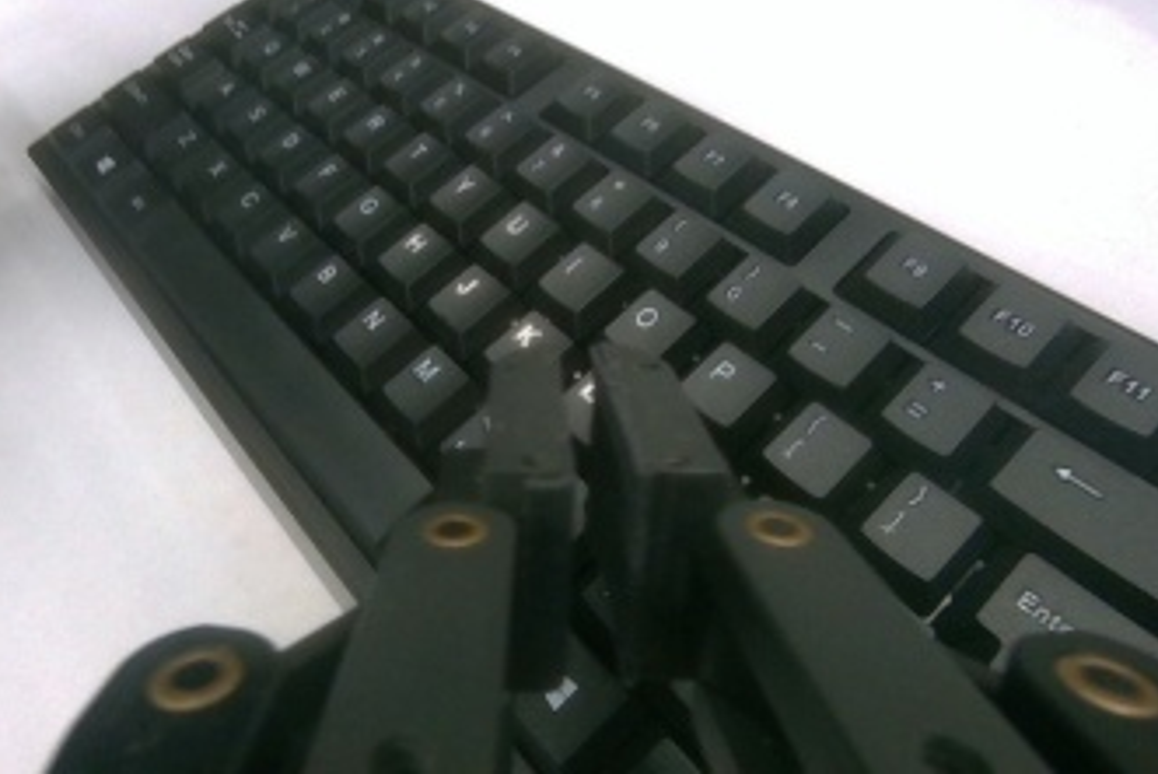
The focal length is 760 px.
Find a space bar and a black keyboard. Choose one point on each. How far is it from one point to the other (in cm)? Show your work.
Space bar: at (365, 478), depth: about 14.3 cm
Black keyboard: at (386, 197), depth: about 18.0 cm
Difference in the image plane: about 6.0 cm
Depth difference = 18.0 - 14.3 = 3.7 cm
Straight-line distance = sqrt(difference in the image plane^2 + depth difference^2) = sqrt(6.0^2 + 3.7^2) = 7.0 cm
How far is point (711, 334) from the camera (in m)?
0.15
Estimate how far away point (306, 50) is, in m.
0.23
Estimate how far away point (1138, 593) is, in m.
0.11
